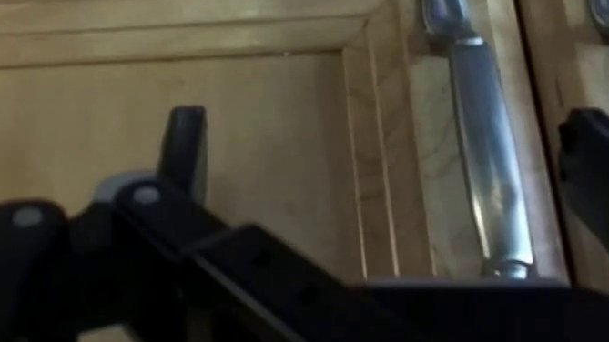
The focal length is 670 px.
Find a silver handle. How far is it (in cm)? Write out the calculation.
Position in the image: (479, 101)
Opposite edges: (458, 131), (509, 118)
Size in pixels = √((509 - 458)² + (131 - 118)²) = 53 px
Real size ≈ 1.4 cm
Depth = focal length · real size / size in pixels = 670 · 1.4 / 53 = 17.7 cm
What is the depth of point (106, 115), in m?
0.218
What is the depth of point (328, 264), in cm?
19.6
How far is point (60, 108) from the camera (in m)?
0.219
